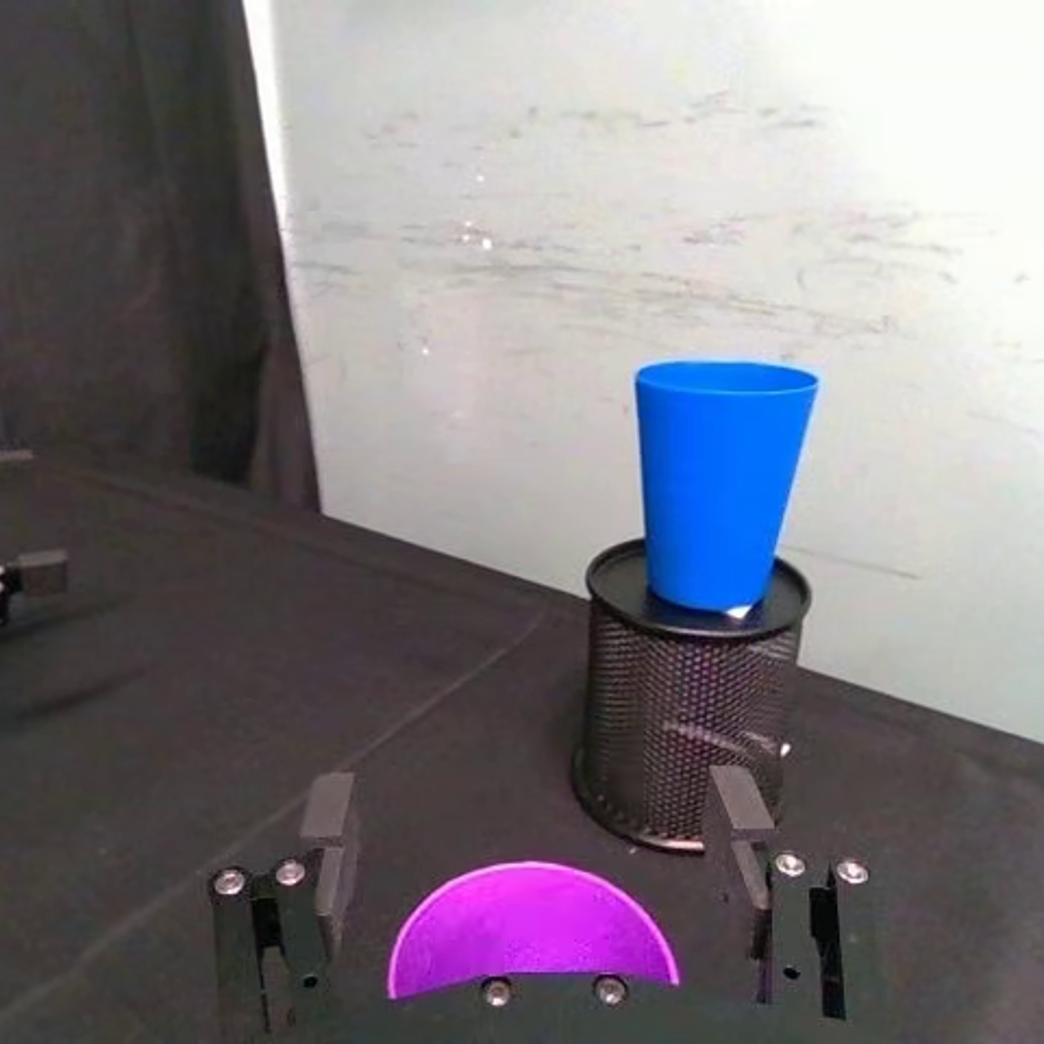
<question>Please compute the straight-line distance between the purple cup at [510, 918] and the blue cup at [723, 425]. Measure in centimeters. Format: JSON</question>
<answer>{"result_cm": 16}</answer>
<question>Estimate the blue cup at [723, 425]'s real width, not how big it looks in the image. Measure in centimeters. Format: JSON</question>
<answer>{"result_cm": 5}</answer>
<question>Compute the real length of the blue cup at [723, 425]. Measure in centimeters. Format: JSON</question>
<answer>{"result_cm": 10}</answer>
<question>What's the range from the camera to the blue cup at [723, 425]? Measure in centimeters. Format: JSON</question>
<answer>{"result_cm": 28}</answer>
